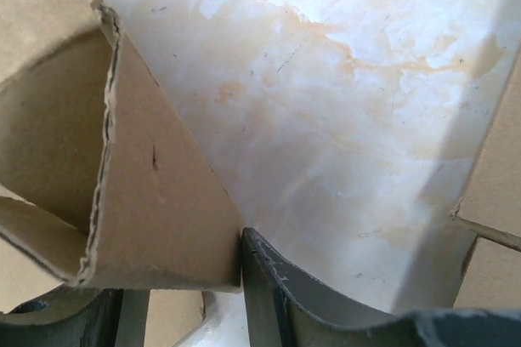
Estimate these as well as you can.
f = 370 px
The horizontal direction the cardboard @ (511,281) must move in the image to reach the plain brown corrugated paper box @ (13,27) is left.
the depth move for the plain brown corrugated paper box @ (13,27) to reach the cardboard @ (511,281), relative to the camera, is farther
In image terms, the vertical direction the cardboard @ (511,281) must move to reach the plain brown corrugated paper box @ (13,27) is up.
